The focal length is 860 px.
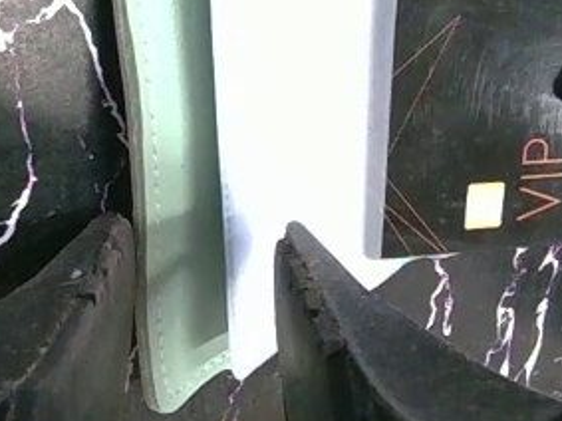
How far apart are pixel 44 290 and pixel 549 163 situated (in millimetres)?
124

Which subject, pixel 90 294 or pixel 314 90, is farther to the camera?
pixel 314 90

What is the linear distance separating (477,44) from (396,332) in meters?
0.094

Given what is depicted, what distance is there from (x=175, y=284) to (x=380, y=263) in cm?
5.8

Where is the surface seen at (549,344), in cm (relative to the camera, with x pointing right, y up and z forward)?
(8.9, -4.4, 30.1)

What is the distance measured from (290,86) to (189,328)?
48 mm

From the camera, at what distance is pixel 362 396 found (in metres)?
0.077

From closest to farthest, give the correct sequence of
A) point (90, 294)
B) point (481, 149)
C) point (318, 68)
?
point (90, 294) < point (318, 68) < point (481, 149)

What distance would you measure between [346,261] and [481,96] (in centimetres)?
4.4

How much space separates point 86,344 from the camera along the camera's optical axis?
3.77 inches

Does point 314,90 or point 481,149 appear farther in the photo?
point 481,149

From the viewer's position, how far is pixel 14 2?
0.396 ft

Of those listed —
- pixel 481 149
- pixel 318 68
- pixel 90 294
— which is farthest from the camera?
pixel 481 149

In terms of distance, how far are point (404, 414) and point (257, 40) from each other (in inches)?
3.46

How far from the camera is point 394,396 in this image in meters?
0.076

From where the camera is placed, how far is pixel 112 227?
135 mm

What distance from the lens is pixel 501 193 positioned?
19.1 cm

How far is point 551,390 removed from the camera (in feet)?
1.039

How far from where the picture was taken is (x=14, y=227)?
0.135 meters

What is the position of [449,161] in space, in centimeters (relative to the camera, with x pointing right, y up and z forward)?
(3.5, 1.1, 18.4)

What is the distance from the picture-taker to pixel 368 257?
188 millimetres

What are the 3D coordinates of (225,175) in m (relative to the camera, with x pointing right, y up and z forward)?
(-0.010, 0.006, 0.149)

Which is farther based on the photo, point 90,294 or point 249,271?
point 249,271
